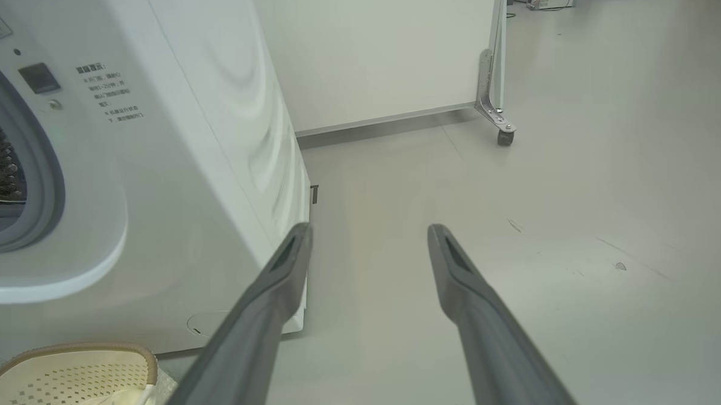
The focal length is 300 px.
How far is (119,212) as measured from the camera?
30.1 cm

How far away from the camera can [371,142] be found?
103.8 cm

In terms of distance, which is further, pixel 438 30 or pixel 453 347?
pixel 438 30

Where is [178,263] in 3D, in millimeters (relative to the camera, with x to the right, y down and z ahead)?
(-222, 75, 352)

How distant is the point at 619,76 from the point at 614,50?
1.254 ft

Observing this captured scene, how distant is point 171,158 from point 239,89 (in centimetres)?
17.5

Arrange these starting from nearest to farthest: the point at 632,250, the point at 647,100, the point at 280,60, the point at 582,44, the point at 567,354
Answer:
the point at 567,354 → the point at 632,250 → the point at 280,60 → the point at 647,100 → the point at 582,44

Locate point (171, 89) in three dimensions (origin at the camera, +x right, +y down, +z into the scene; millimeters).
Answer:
(-158, -95, 240)

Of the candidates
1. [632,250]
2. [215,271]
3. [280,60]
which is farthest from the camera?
[280,60]

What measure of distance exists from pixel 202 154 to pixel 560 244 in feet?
2.217

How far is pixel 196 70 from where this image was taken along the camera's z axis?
0.932 feet

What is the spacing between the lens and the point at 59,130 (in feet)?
0.815

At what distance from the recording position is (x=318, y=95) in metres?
0.911

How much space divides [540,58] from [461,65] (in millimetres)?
859

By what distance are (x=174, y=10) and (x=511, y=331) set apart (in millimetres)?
342

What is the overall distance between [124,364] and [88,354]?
0.054m

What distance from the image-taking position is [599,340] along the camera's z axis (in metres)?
0.459

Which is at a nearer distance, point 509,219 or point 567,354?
point 567,354

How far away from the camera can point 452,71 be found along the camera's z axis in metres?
0.937

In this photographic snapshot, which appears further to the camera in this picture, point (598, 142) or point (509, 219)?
point (598, 142)

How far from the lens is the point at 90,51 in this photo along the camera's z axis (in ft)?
0.655

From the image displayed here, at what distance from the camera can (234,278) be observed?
0.386m

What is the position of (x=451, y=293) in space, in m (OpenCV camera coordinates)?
(0.025, 0.026, 0.082)
